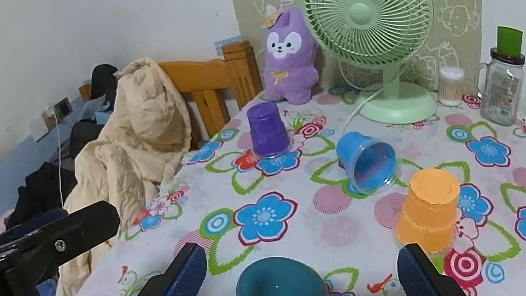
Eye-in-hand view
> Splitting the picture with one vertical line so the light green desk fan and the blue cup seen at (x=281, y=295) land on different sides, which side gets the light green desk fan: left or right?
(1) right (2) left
1
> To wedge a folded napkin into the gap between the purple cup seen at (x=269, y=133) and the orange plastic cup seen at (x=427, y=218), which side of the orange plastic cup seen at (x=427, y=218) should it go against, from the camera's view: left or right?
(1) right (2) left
2
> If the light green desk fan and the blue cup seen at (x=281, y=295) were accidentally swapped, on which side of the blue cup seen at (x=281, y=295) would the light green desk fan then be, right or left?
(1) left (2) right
1
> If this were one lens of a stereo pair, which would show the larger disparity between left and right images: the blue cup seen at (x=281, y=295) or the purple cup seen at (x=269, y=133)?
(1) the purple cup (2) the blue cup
2
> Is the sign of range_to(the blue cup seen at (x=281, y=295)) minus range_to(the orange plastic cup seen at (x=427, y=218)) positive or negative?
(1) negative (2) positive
1
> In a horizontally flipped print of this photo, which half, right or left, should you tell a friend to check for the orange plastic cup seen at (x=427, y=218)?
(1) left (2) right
1
